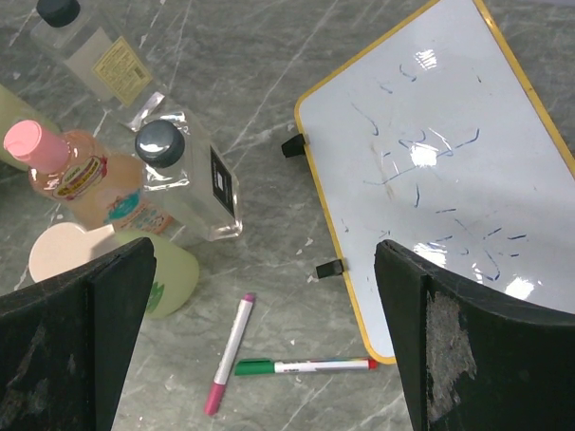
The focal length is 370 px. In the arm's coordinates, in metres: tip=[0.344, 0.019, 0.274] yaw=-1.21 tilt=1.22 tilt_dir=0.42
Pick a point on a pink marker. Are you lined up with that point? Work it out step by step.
Pink marker: pixel (217, 388)
Going straight down, the gripper lands at: (313, 297)
Error right in the image ≈ -0.098 m
Error up in the image ≈ -0.090 m
Image right, in the arm's axes = (cos(yaw), sin(yaw)) = (cos(-1.21), sin(-1.21)) = (0.353, -0.936)
Image up, in the arm's axes = (-sin(yaw), cos(yaw)) = (0.936, 0.353)
Move = error right · image right + error up · image up = -0.098 · (0.353, -0.936) + (-0.090) · (0.936, 0.353) = (-0.119, 0.060) m
Goal = tip + move = (0.344, 0.019) + (-0.119, 0.060) = (0.225, 0.079) m
Length of the move = √((-0.119)² + 0.060²) = 0.133 m
Lined up (within 0.02 m)? 0.133 ≥ 0.02, so no
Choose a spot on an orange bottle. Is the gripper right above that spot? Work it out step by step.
Orange bottle: pixel (97, 181)
Going straight down, the gripper lands at: (313, 297)
Error right in the image ≈ -0.171 m
Error up in the image ≈ 0.085 m
Image right, in the arm's axes = (cos(yaw), sin(yaw)) = (cos(-1.21), sin(-1.21)) = (0.353, -0.936)
Image up, in the arm's axes = (-sin(yaw), cos(yaw)) = (0.936, 0.353)
Move = error right · image right + error up · image up = -0.171 · (0.353, -0.936) + 0.085 · (0.936, 0.353) = (0.019, 0.190) m
Goal = tip + move = (0.344, 0.019) + (0.019, 0.190) = (0.363, 0.209) m
Length of the move = √(0.019² + 0.190²) = 0.191 m
Lined up (within 0.02 m)? 0.191 ≥ 0.02, so no
